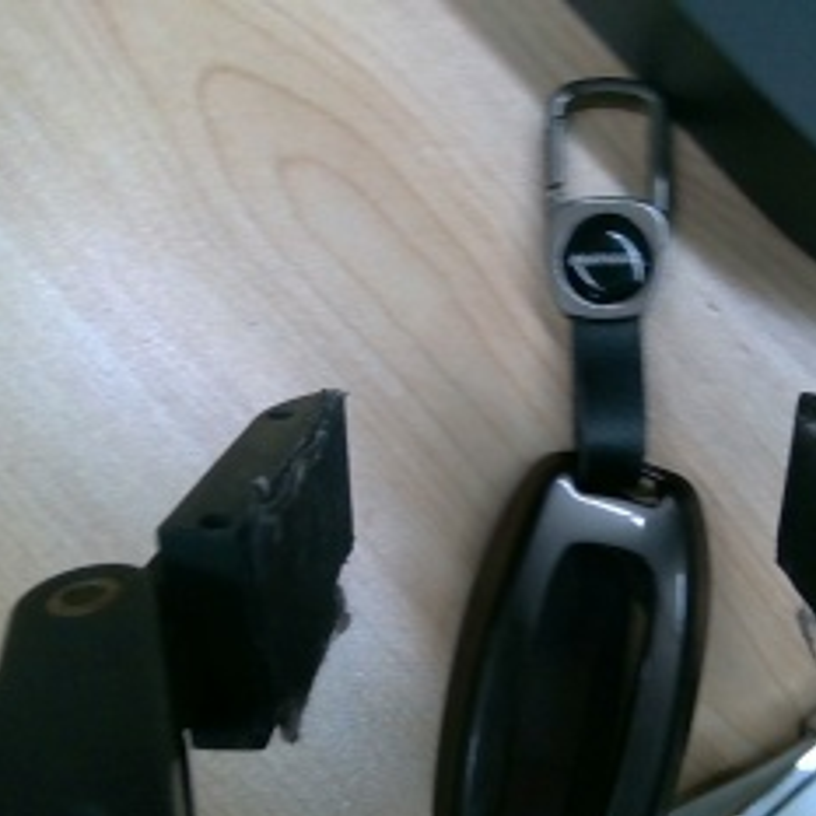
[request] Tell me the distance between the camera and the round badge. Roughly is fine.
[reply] ~130 millimetres
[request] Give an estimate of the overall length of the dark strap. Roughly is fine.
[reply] ~29 millimetres
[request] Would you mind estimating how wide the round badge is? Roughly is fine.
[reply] ~15 millimetres
